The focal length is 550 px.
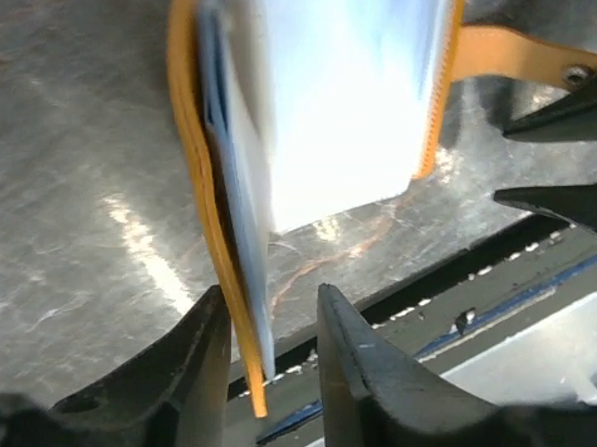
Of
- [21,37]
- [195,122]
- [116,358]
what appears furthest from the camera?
[116,358]

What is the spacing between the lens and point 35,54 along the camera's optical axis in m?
0.136

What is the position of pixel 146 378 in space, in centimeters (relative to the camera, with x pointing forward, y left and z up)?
(8.1, 2.3, -2.3)

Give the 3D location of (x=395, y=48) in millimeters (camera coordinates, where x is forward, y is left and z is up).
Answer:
(172, -30, 55)

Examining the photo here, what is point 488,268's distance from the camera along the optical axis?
32.9 centimetres

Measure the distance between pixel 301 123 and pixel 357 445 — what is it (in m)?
0.127

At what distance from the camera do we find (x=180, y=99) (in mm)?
160

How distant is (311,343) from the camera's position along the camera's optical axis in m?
0.308

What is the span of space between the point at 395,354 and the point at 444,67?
0.126 metres

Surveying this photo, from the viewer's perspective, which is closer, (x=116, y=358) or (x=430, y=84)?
(x=430, y=84)

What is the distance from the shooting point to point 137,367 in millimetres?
87

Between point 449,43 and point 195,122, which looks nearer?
point 195,122

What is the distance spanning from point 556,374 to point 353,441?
55.7cm

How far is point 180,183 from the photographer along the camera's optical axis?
185mm

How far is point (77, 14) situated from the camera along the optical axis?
13.4cm

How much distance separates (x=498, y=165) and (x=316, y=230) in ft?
0.310

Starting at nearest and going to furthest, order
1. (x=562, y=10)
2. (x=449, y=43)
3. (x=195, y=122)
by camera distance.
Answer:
1. (x=195, y=122)
2. (x=449, y=43)
3. (x=562, y=10)

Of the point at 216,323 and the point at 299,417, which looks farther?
the point at 299,417

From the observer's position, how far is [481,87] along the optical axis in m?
0.216

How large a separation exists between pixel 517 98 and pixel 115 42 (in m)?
0.165

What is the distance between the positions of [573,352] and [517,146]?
355mm

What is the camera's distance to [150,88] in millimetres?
156

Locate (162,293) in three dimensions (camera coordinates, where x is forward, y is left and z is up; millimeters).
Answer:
(220, 55, -28)
